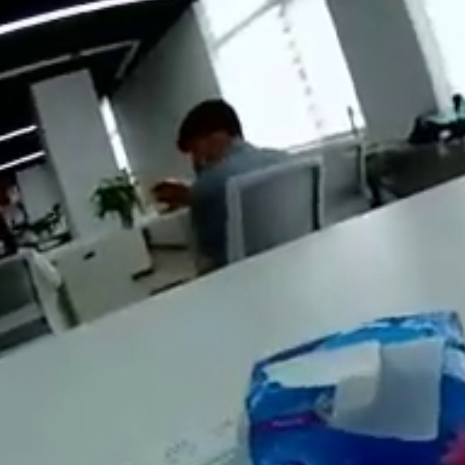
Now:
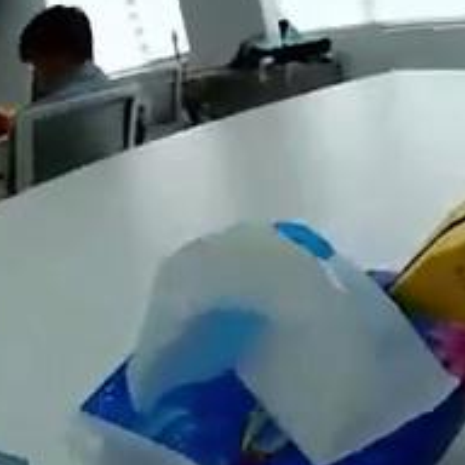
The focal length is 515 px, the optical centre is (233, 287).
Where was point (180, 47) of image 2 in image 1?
[356, 121]
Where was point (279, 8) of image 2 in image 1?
[448, 79]
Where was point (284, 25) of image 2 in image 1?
[458, 99]
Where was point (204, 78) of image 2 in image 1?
[384, 152]
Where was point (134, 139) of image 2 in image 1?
[337, 210]
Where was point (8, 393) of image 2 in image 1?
hidden
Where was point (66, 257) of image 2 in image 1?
[357, 301]
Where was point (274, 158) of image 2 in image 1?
out of view
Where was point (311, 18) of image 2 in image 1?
out of view
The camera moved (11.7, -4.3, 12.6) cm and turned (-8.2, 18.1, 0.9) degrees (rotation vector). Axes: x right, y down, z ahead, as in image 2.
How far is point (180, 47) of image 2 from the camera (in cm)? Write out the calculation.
Same point in image 1: (356, 121)
Lens distortion: too large to triangulate
Estimated depth ~ 316.7 cm
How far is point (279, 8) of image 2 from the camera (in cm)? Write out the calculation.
Same point in image 1: (448, 79)
Lens distortion: too large to triangulate
Estimated depth ~ 248.6 cm
